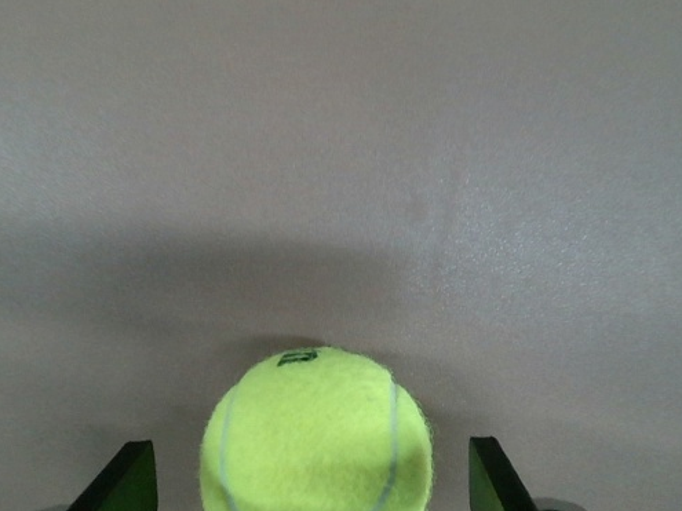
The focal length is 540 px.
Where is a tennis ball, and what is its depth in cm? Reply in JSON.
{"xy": [314, 477], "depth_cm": 13.2}
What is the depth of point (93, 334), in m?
0.191
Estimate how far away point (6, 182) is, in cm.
19.3
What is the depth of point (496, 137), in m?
0.189
